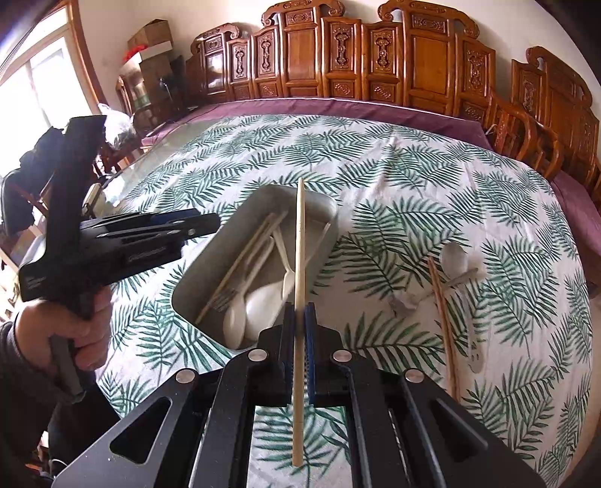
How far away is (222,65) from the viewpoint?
118.0cm

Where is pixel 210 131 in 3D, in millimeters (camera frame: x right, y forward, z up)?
(-298, 663, 413)

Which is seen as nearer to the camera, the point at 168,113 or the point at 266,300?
the point at 266,300

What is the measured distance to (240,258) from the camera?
0.305 meters

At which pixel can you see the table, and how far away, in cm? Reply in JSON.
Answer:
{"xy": [394, 169], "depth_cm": 38.8}

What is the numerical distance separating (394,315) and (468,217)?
0.222m

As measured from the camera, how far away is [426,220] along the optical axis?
0.305m

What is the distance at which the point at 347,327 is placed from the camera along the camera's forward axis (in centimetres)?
23.3

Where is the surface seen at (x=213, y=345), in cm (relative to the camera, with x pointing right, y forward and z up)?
(-9.9, 23.8, -10.6)

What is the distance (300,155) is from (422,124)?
67.1 centimetres

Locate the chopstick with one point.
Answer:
(299, 263)

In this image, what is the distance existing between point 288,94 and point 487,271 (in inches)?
54.67

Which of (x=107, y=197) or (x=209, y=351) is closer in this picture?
(x=209, y=351)

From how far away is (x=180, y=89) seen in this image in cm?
131.7

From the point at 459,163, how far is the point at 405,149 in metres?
0.128

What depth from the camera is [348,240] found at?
11.92 inches

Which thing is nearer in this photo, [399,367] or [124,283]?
[399,367]

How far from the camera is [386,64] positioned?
807 mm

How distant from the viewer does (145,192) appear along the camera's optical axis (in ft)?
1.601
